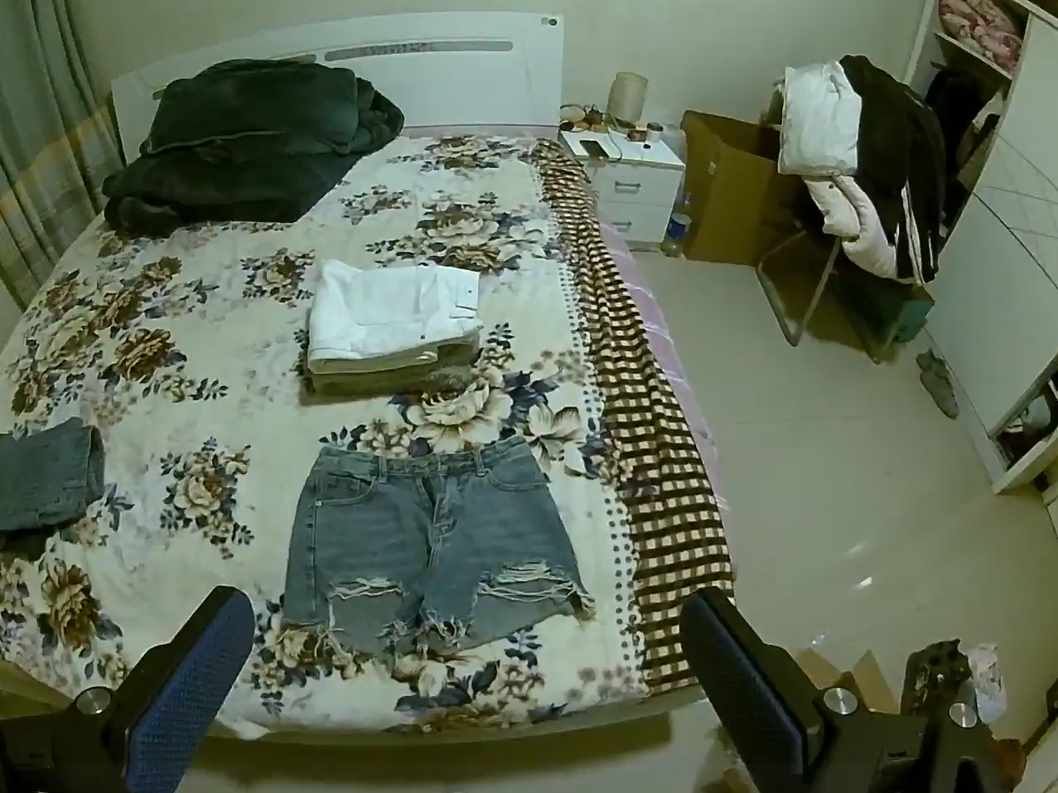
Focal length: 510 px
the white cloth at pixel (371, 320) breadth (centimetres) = 29.9
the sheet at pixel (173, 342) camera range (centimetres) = 99.8
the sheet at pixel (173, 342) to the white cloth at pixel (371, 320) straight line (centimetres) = 50.8
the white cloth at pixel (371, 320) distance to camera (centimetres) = 86.5
